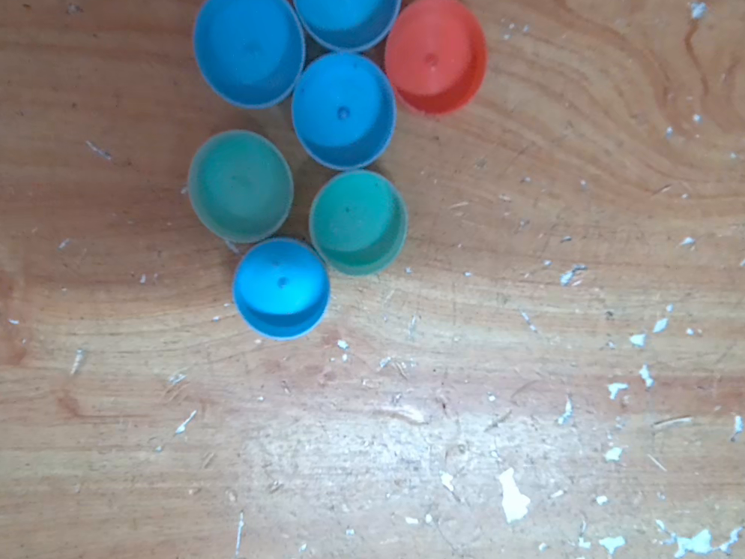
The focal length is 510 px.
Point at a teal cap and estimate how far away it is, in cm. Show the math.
Location: (360, 209)
Edges: (309, 222), (408, 222)
Span in the image = 408 − 309 = 99 px
Actual span ≈ 2.7 cm
Depth = focal length × actual span ÷ span in the image = 510 × 2.7 ÷ 99 = 13.9 cm
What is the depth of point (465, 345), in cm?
15.8
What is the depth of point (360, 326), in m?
0.15
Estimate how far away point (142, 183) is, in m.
0.14
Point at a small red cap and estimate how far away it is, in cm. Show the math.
Location: (435, 59)
Edges: (391, 82), (481, 27)
Span in the image = √((481 − 391)² + (82 − 27)²) = 105 px
Actual span ≈ 2.6 cm
Depth = focal length × actual span ÷ span in the image = 510 × 2.6 ÷ 105 = 12.6 cm
